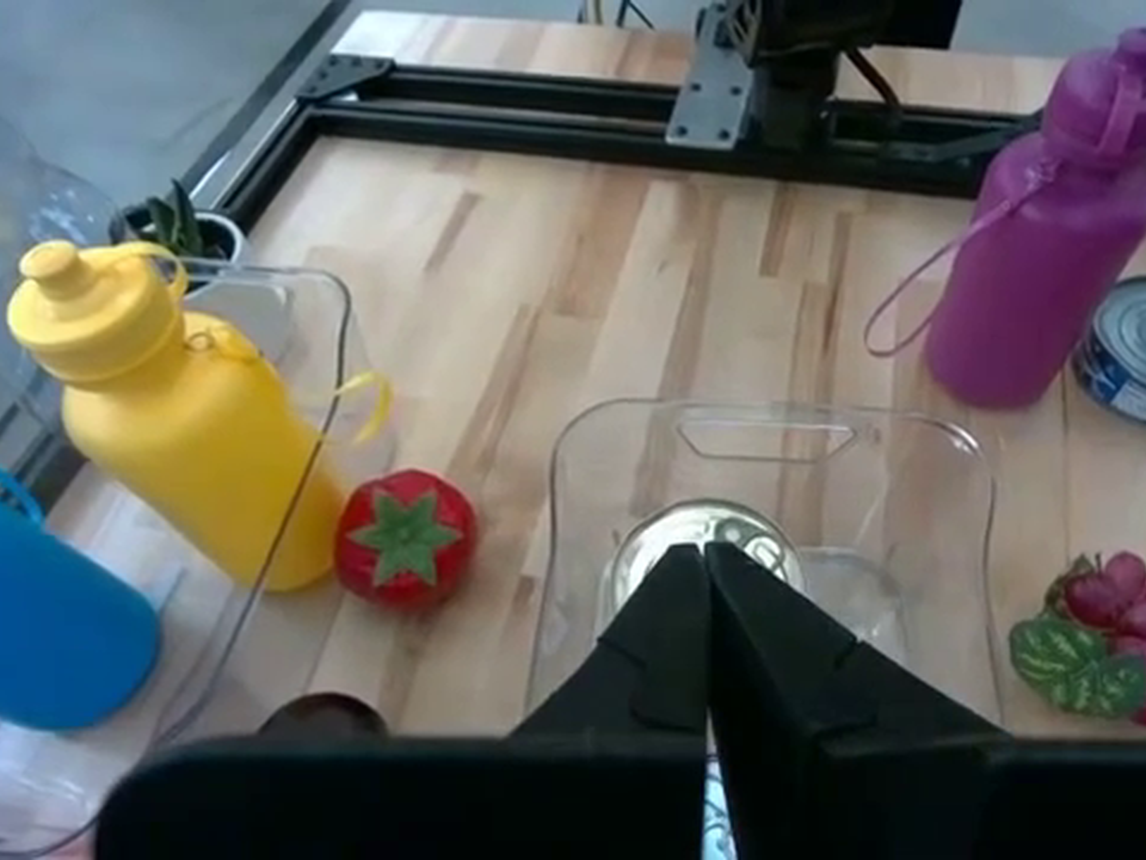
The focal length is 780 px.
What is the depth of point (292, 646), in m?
0.376
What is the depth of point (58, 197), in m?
0.299
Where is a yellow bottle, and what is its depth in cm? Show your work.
Location: (185, 426)
Endpoints: (111, 473), (249, 345)
Size in pixels = √((249 − 111)² + (473 − 345)²) = 188 px
Actual size ≈ 6.8 cm
Distance = focal length × actual size ÷ size in pixels = 780 × 6.8 ÷ 188 = 28.2 cm
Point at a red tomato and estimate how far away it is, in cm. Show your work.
Location: (407, 526)
Endpoints: (384, 602), (427, 473)
Size in pixels = √((427 − 384)² + (602 − 473)²) = 136 px
Actual size ≈ 6.1 cm
Distance = focal length × actual size ÷ size in pixels = 780 × 6.1 ÷ 136 = 35.0 cm
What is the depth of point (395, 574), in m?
0.340
